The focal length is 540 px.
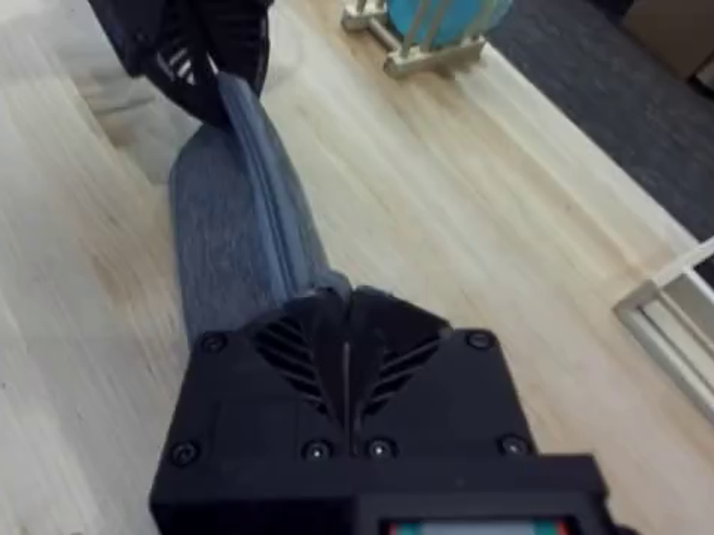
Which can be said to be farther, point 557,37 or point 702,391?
point 557,37

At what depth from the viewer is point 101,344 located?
0.282 meters

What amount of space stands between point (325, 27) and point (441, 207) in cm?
22.0

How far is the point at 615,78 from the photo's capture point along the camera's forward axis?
7.994 ft

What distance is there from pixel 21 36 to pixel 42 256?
196 millimetres

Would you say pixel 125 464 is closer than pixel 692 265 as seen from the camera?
Yes

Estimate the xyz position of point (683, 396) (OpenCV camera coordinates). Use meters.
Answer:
(0.224, 0.088, 0.381)

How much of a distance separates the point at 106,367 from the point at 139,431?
3.8 cm

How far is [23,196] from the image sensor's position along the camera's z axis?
31.5cm

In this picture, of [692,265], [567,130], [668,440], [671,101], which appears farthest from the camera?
[671,101]

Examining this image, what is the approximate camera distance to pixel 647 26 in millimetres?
2658

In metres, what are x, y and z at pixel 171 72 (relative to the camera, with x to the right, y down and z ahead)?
(-0.100, -0.106, 0.290)

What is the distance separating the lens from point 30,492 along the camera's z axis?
9.34 inches

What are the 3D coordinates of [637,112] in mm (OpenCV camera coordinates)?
(1181, -657, 2318)

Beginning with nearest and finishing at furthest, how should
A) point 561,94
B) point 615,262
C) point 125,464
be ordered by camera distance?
1. point 125,464
2. point 615,262
3. point 561,94

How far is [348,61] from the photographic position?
1.589 ft

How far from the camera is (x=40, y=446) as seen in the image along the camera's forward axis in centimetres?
24.8

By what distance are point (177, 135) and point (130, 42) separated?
10.3 cm

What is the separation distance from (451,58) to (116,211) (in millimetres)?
353

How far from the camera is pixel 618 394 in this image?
36.5cm

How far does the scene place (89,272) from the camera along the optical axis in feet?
0.990

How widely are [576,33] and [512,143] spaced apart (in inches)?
97.85
